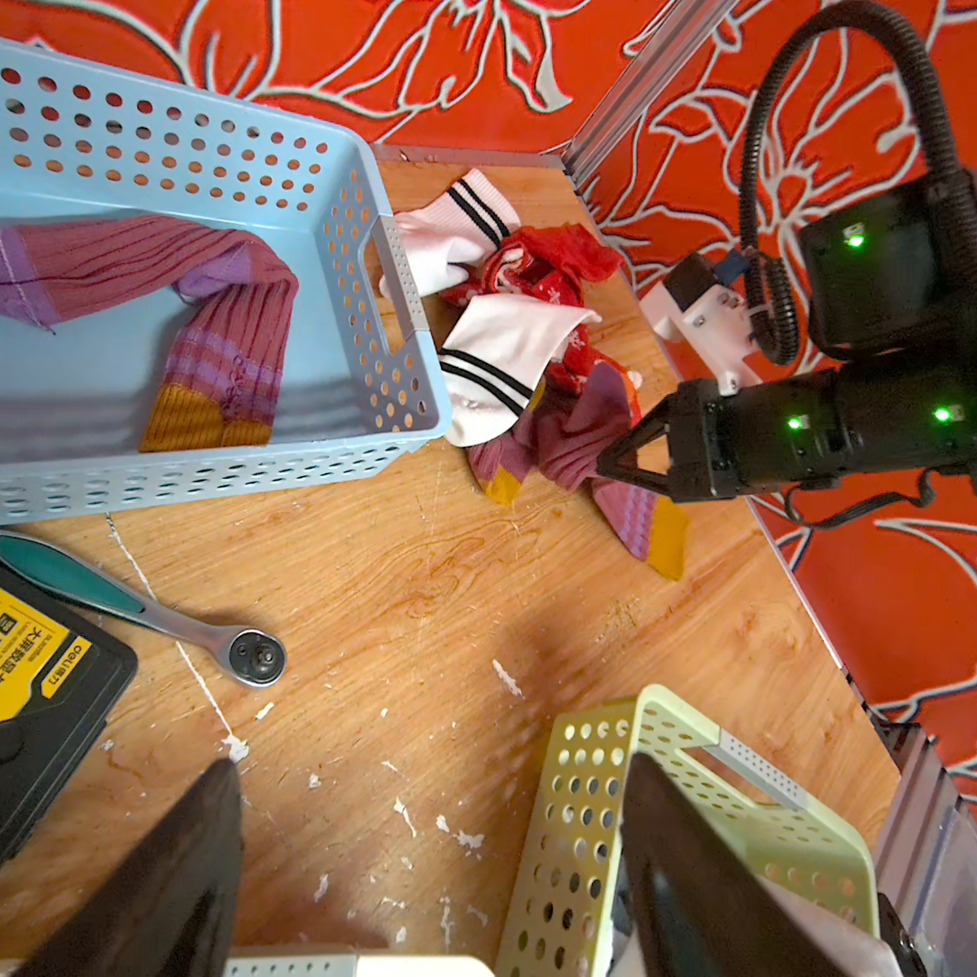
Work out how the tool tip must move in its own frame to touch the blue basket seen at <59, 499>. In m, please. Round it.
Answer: You'd move 0.16 metres left, 0.03 metres down and 0.15 metres forward.
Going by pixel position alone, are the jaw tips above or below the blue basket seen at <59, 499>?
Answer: The jaw tips appear below the blue basket seen at <59, 499> in the image.
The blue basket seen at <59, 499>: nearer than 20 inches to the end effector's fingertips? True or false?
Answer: true
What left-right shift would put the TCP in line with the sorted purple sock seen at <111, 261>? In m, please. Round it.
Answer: Estimate: 0.18 metres left.
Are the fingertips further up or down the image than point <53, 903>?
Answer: In the image, the fingertips appear further up.
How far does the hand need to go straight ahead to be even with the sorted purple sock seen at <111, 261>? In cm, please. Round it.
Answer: 27 centimetres more.
